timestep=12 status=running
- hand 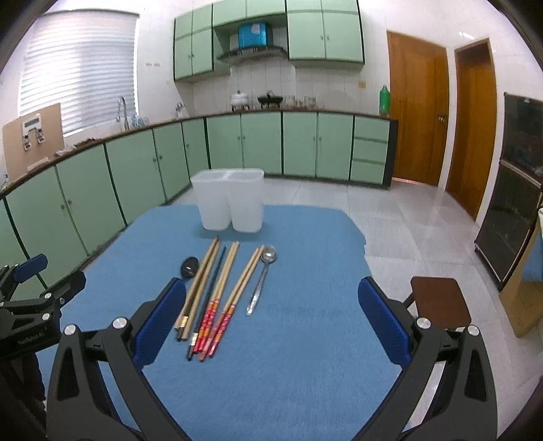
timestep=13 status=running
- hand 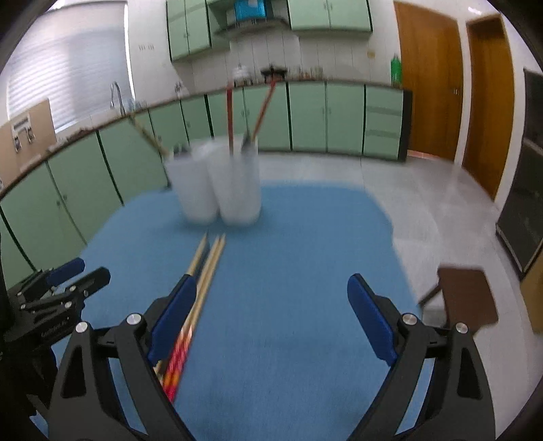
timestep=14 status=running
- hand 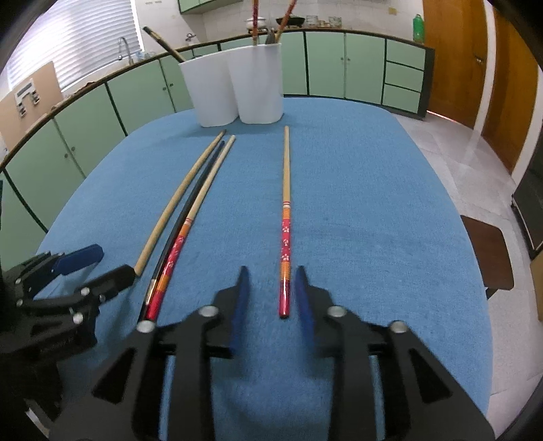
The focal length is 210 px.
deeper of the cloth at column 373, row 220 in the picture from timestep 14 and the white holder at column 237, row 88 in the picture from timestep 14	white holder
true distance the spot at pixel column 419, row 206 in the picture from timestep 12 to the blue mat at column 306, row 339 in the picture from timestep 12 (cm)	201
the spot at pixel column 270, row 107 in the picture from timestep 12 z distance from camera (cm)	215
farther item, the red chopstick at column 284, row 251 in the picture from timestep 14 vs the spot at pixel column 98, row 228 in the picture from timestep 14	spot at pixel column 98, row 228 in the picture from timestep 14
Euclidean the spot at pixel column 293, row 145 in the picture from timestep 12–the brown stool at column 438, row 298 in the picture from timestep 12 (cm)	191
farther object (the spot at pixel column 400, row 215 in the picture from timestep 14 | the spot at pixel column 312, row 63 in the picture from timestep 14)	spot at pixel column 312, row 63 in the picture from timestep 14
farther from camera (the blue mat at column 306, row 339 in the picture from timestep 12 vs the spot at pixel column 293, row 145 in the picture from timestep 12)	spot at pixel column 293, row 145 in the picture from timestep 12
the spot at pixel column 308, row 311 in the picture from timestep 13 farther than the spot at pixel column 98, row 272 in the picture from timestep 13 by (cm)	6
